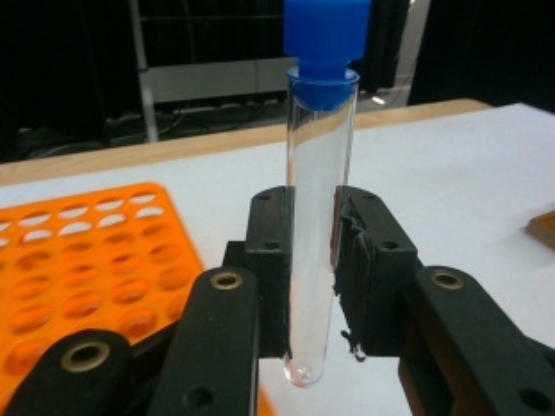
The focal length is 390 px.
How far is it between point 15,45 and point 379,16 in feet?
6.348

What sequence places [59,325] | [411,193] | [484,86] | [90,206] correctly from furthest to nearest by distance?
[484,86] > [411,193] > [90,206] > [59,325]

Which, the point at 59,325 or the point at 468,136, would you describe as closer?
the point at 59,325

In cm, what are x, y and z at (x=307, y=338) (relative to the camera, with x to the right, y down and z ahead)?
(0.7, 3.2, 9.5)

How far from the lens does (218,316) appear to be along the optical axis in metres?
0.062

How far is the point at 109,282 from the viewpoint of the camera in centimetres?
20.0

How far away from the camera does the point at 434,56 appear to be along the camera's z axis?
57.12 inches

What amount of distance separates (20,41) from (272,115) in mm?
1229

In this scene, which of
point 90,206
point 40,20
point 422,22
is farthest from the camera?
point 422,22

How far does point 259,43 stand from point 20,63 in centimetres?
110.6

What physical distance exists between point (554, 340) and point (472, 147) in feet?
0.994

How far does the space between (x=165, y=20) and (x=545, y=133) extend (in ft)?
5.338

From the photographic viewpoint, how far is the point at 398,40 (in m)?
2.517

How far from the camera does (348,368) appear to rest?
21.9 centimetres

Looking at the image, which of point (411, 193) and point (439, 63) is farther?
point (439, 63)

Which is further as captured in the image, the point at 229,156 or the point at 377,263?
the point at 229,156

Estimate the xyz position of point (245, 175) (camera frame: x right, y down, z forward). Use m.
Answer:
(-0.033, -0.033, 0.398)

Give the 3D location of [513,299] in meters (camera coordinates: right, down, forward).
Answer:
(0.165, 0.064, 0.271)

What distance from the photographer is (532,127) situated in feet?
1.824

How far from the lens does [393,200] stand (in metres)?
0.371

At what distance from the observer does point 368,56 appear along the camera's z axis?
2.461 meters

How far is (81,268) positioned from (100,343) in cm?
16.8

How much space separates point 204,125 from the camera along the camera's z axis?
80.45 inches
